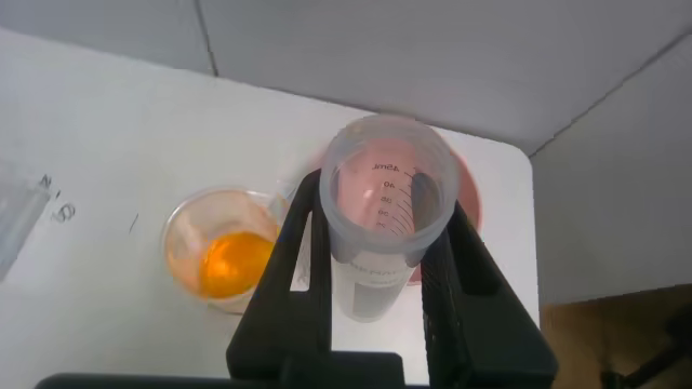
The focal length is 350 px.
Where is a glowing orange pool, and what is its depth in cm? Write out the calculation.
Pixel: (234, 265)
Opposite edges: (218, 298), (246, 231)
Size in pixels = √((246 − 218)² + (298 − 231)²) = 73 px
Actual size ≈ 6.5 cm
Distance from the camera = focal length × actual size ÷ size in pixels = 350 × 6.5 ÷ 73 = 31.2 cm
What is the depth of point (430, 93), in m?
0.376
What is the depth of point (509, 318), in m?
0.073
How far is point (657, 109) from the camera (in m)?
0.328
